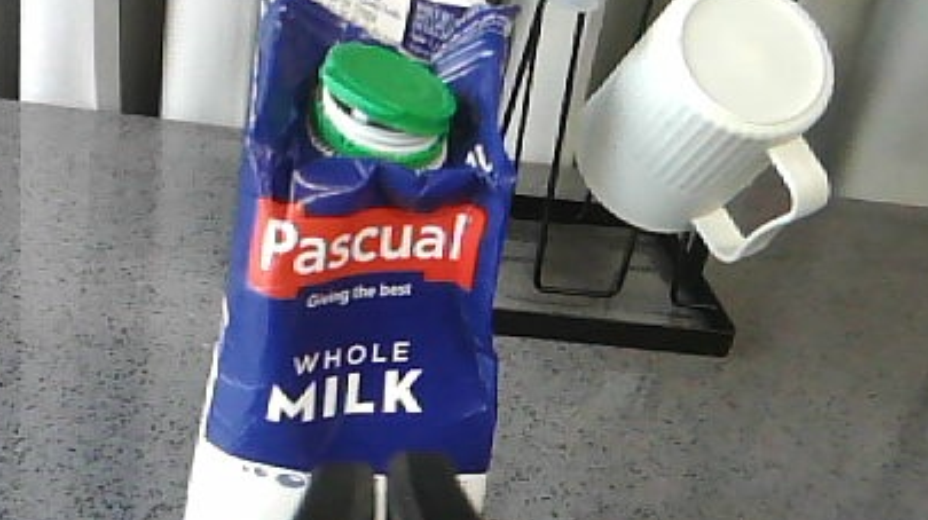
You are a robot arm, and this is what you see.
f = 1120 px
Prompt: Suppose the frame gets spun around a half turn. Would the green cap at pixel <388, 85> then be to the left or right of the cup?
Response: Right

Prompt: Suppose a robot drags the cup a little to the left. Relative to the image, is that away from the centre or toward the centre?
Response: Toward the centre

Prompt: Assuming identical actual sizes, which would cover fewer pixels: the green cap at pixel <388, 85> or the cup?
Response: The cup

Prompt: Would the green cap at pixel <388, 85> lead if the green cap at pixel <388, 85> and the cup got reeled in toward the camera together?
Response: Yes

